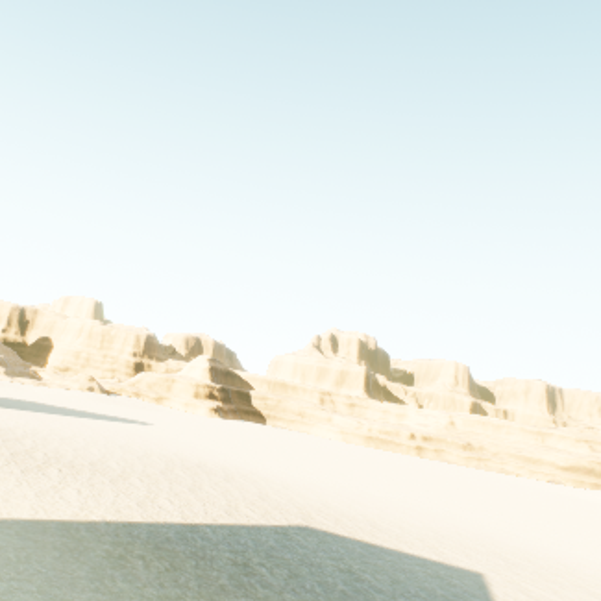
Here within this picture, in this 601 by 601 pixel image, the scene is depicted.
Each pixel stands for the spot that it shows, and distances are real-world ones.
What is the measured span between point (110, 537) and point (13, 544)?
10.1 feet

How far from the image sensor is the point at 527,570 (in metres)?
24.6

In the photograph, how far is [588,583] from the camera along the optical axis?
81.3 feet

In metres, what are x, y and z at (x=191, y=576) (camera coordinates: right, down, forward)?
(-2.75, 6.94, 13.98)

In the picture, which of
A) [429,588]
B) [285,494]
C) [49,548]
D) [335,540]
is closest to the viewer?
[49,548]

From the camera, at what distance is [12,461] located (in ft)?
74.9

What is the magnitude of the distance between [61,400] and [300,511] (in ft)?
148

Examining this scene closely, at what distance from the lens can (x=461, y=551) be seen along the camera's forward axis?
25.3 metres

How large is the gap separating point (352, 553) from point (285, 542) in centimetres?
240

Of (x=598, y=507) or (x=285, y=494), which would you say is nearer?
(x=285, y=494)

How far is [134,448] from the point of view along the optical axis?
116 ft

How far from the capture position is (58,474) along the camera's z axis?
22362 millimetres

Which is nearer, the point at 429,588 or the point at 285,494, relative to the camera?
the point at 429,588

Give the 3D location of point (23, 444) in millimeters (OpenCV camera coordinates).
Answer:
(-14137, 7426, 27553)

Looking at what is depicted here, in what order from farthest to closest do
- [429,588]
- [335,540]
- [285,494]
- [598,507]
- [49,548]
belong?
[598,507], [285,494], [335,540], [429,588], [49,548]

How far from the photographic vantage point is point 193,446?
4356 centimetres

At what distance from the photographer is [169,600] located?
39.5 feet

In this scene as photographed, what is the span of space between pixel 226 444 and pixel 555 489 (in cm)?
5091

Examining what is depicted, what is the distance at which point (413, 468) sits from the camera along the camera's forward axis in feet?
226

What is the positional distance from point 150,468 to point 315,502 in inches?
337

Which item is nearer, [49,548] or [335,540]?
[49,548]

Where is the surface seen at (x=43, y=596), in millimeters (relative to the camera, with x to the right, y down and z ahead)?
(-5087, 5913, 10546)

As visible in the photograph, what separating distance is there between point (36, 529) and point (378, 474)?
41.6 meters
